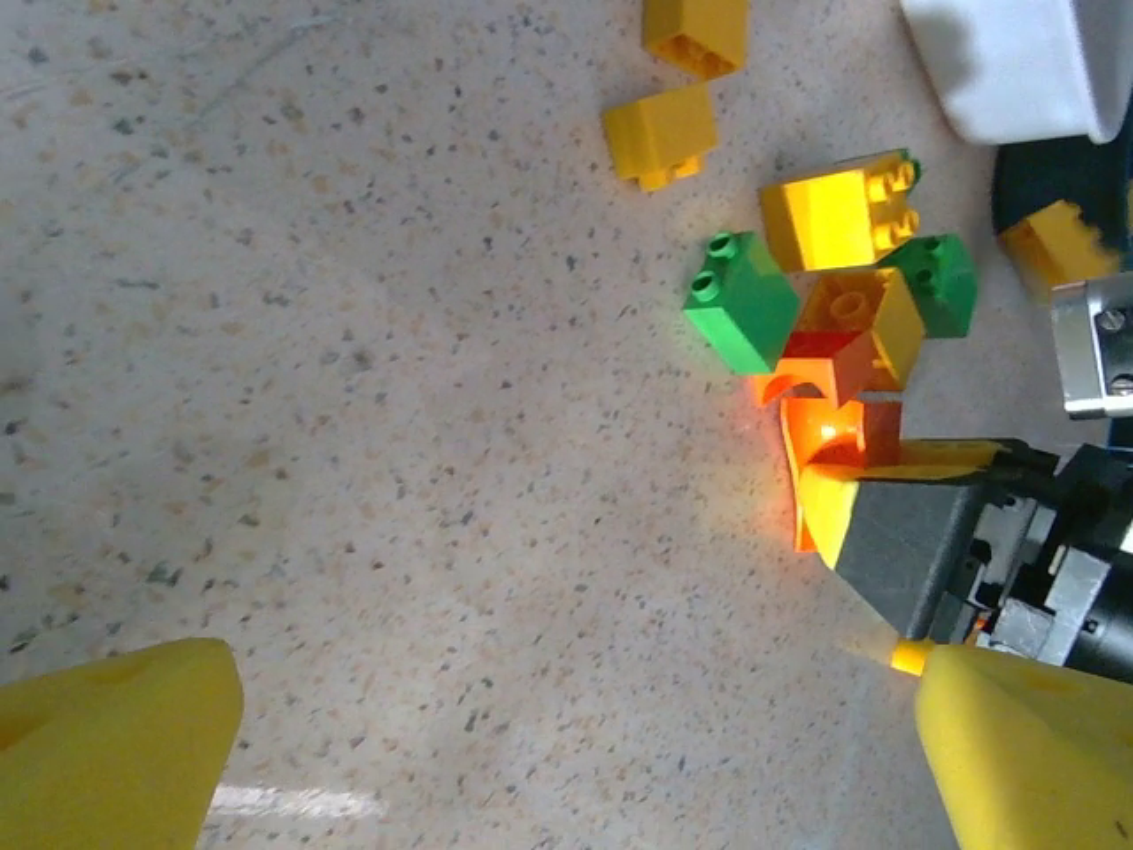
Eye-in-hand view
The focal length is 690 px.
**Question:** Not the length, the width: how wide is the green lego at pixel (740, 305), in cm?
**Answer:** 4.2 centimetres

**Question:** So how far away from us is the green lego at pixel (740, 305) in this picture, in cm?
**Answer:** 21.9 centimetres

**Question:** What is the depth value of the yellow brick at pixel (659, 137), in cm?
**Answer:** 18.8 centimetres

